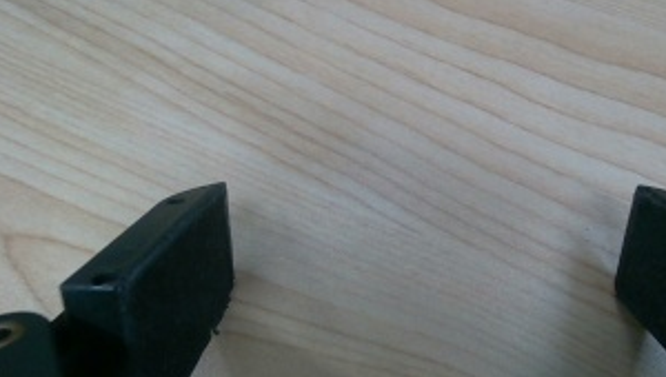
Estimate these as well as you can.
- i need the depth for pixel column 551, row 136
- 0.114 m
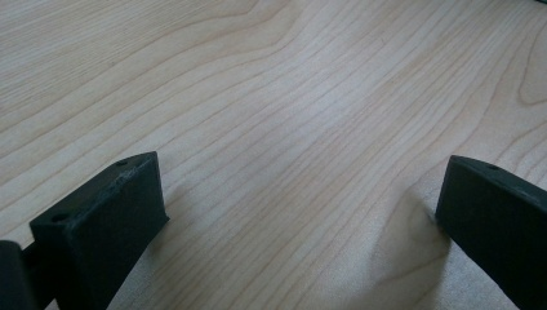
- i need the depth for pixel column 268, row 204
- 0.097 m
